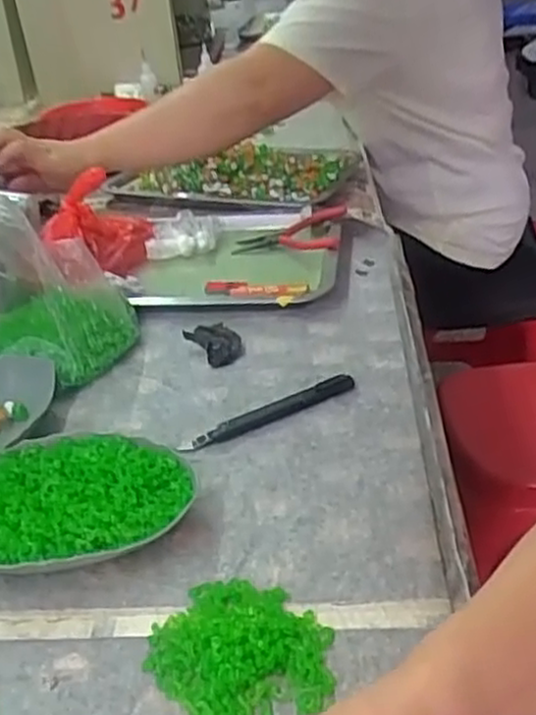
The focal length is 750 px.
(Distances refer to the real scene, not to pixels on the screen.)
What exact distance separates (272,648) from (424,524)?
13.3 centimetres

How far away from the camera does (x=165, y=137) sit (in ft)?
2.993

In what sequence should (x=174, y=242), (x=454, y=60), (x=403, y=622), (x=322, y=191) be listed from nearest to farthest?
(x=403, y=622)
(x=174, y=242)
(x=322, y=191)
(x=454, y=60)

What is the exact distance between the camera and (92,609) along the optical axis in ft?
1.430

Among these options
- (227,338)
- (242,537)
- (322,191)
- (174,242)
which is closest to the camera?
(242,537)

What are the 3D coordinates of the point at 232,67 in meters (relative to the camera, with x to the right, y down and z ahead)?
(-0.039, -0.310, 0.848)

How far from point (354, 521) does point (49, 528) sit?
0.192 m

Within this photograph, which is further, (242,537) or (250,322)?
(250,322)

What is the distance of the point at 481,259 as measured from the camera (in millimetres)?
1195

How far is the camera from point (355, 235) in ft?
2.658

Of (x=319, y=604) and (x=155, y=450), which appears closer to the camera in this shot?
(x=319, y=604)

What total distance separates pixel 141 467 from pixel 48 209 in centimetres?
57.5

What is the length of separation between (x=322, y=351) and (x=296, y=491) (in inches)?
6.87

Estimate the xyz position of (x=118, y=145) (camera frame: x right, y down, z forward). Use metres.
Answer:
(-0.176, -0.247, 0.911)

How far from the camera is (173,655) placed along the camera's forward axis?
39.8 cm

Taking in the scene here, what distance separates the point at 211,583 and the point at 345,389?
0.686ft

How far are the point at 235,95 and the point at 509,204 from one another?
511 mm

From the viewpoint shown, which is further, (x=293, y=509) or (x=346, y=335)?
(x=346, y=335)

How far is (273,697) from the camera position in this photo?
14.76 inches

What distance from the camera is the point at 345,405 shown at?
0.585 metres

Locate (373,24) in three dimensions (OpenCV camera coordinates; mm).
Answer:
(122, -385, 926)

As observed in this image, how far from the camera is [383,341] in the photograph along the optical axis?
2.136ft

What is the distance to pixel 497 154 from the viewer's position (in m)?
1.189
